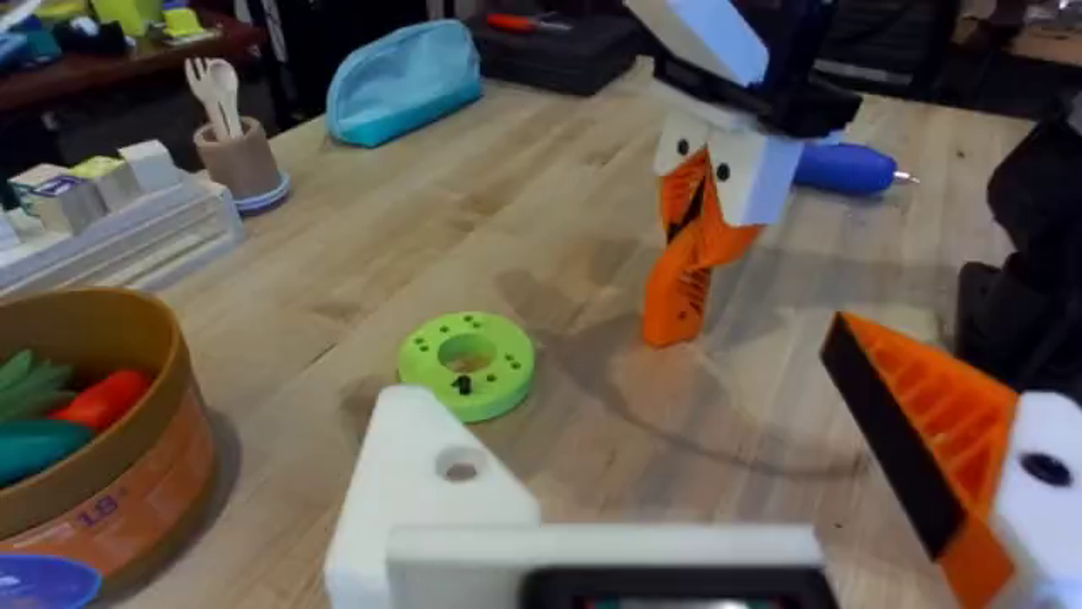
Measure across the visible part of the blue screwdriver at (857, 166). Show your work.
Real size ≈ 4.7 cm
Edges: (857, 144), (857, 195)
Size in the image = 195 - 144 = 51 px
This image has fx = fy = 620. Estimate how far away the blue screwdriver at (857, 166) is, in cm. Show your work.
Distance from the camera = focal length × real size / size in the image = 620 × 4.7 / 51 = 57.1 cm
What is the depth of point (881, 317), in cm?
45.8
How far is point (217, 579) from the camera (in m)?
0.30
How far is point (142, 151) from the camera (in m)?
0.49
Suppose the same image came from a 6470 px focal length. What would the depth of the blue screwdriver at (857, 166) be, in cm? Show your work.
Distance from the camera = focal length × real size / size in the image = 6470 × 4.7 / 51 = 596.3 cm
